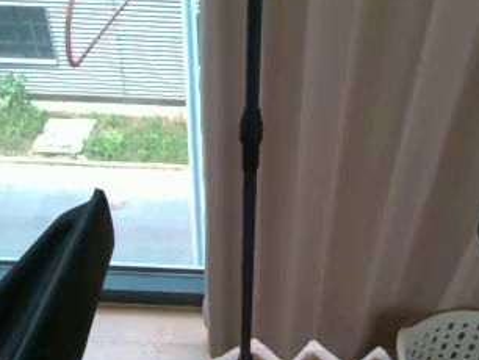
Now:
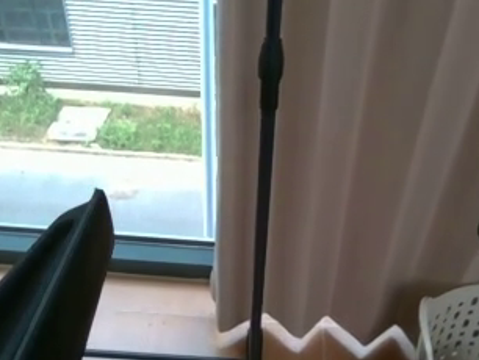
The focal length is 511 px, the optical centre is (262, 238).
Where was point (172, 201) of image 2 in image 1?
[161, 209]
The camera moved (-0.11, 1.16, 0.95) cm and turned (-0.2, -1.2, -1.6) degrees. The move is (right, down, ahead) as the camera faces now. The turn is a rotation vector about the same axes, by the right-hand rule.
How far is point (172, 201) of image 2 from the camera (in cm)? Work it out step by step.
Match in image 1: (161, 209)
Lens distortion: small
Without the rotation = (161, 209) rotated by (0.2, 1.2, 1.6) degrees = (173, 205)
Shift in y = 205 − 201 = 4 px, too small to triangulate
Depth by eye ≈ 151.5 cm
